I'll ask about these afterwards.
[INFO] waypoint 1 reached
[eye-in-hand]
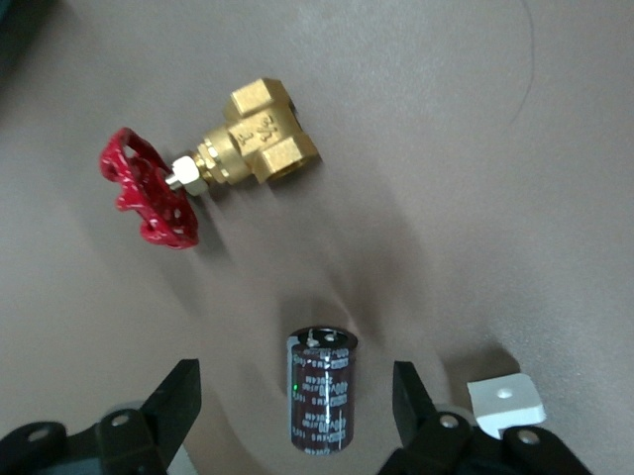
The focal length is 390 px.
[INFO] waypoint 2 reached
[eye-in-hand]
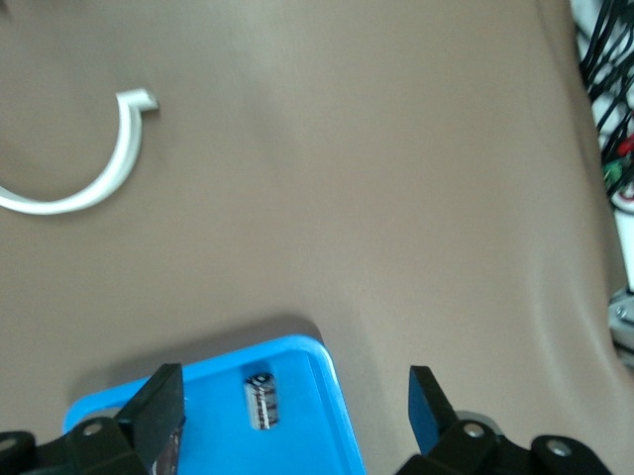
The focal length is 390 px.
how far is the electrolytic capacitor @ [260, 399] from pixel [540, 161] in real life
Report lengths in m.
about 0.37 meters

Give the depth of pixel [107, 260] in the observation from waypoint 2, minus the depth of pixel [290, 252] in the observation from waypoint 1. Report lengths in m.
0.19 meters

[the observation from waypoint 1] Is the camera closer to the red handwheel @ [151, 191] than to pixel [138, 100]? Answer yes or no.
yes

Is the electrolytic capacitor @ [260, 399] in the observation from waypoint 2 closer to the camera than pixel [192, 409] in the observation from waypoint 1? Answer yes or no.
no

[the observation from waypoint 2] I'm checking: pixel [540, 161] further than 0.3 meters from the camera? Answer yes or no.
yes

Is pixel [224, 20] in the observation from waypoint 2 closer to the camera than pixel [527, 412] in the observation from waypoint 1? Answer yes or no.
no

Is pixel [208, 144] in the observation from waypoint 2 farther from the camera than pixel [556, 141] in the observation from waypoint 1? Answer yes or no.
yes

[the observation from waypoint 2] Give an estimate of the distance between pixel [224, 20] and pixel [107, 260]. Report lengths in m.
about 0.25 meters

